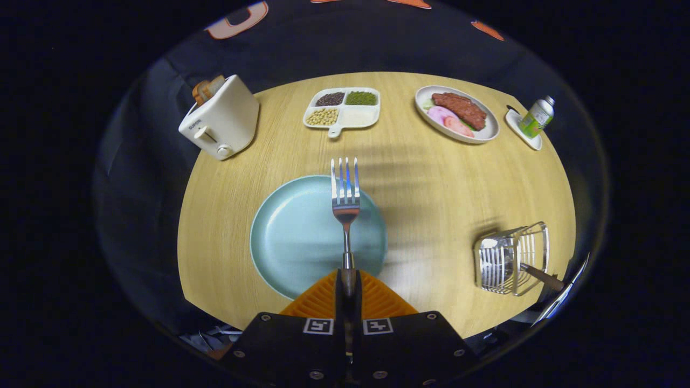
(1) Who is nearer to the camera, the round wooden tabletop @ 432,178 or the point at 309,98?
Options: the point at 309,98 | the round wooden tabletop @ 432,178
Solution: the round wooden tabletop @ 432,178
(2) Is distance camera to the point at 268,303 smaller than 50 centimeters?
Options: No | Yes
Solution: Yes
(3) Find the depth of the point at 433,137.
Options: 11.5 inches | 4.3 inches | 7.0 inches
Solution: 11.5 inches
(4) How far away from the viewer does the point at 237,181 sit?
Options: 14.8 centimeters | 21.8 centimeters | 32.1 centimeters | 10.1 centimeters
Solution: 32.1 centimeters
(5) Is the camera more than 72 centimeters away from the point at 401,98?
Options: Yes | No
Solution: No
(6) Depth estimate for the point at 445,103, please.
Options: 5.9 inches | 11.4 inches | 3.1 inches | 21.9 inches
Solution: 11.4 inches
